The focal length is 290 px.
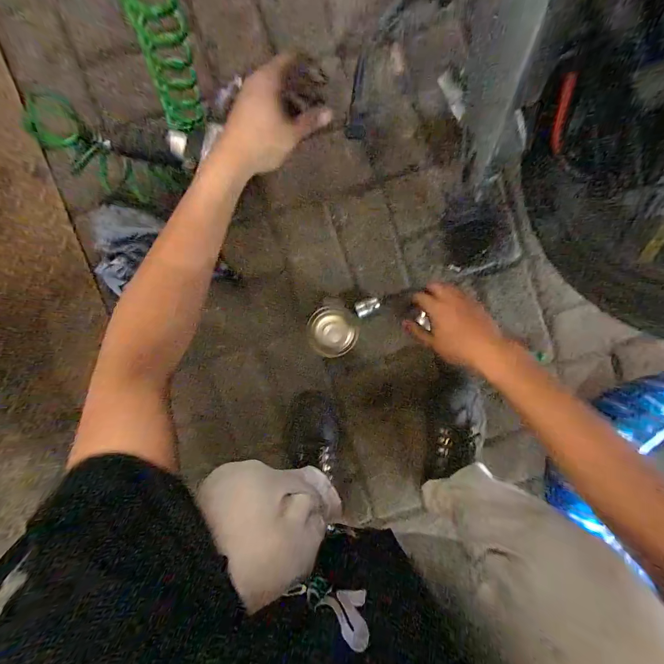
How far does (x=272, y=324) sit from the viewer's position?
55.1cm

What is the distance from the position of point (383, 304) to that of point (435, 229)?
167 mm

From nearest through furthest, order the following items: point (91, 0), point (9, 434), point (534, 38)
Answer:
point (534, 38), point (9, 434), point (91, 0)

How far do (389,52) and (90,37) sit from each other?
527 mm

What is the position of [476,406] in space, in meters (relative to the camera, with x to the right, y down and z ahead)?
(0.253, 0.130, 0.501)

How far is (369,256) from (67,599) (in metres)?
0.60

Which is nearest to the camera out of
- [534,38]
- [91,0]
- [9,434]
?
[534,38]

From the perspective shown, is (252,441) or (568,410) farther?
(252,441)

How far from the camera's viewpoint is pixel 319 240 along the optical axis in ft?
1.78

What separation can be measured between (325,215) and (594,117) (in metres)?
0.37

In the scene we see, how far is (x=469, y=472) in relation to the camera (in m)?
0.41

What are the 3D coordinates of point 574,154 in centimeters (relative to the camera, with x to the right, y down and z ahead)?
(29.0, -21.3, 34.3)

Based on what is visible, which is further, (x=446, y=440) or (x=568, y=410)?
(x=446, y=440)

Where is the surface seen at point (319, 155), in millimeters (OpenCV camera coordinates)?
(-22, -313, 510)

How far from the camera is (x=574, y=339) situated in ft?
1.85

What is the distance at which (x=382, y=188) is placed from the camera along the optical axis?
0.53m

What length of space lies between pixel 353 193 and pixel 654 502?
0.54m

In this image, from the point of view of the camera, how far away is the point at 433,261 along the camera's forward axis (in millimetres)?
539

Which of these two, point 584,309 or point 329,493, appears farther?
point 584,309

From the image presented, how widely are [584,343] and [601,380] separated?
8.0 centimetres

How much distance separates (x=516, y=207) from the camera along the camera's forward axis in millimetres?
524

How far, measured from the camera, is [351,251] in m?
0.54

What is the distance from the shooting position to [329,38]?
1.617ft
